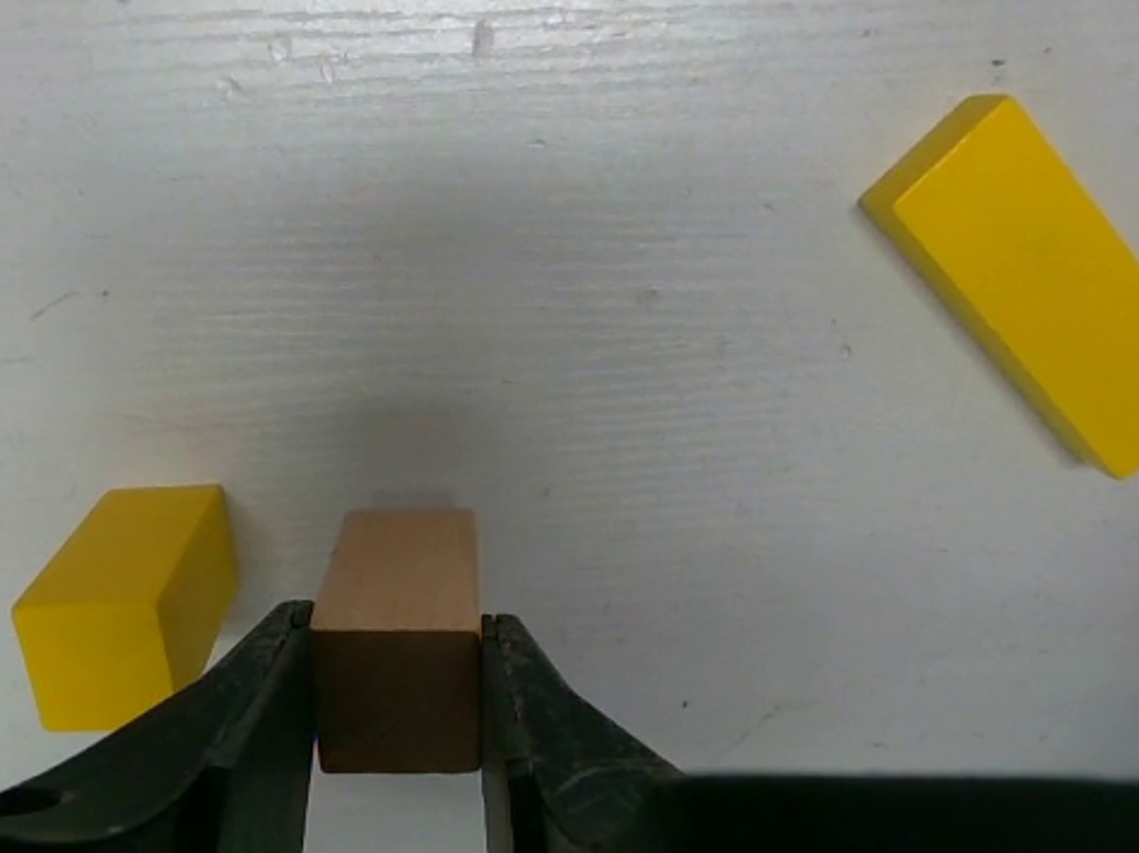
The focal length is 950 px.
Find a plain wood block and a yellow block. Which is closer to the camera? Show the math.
Plain wood block: pixel (396, 610), depth ≈ 13.8 cm
Yellow block: pixel (986, 208), depth ≈ 16.2 cm
Comparison: 13.8 < 16.2
Closer to the camera: plain wood block
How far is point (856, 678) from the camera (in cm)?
21.5
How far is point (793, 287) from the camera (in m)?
0.18
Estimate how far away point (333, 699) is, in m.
0.14
